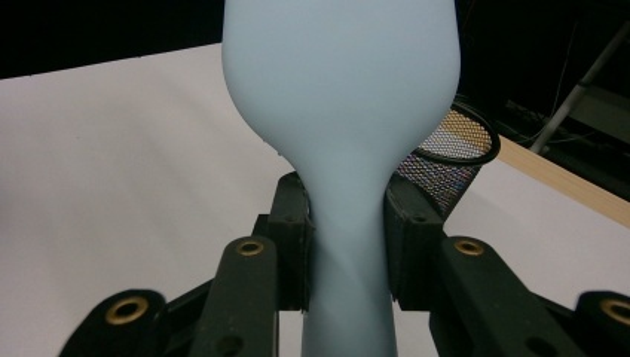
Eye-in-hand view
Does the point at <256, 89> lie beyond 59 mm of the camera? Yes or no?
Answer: yes
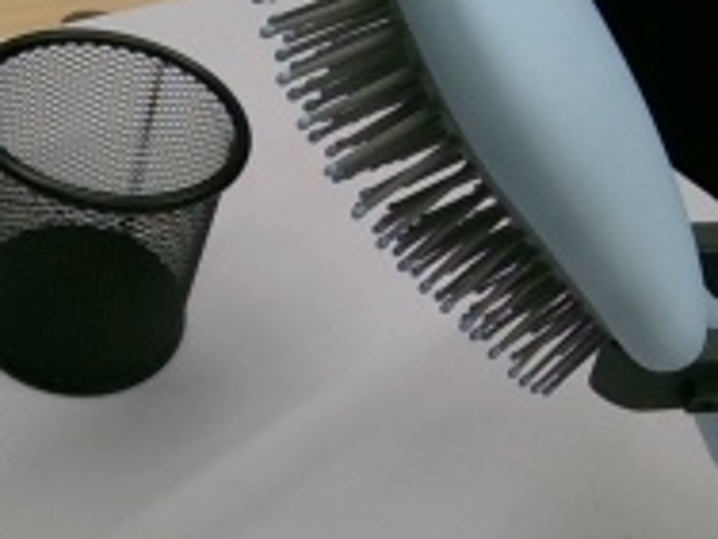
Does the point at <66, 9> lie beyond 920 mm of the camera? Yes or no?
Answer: no
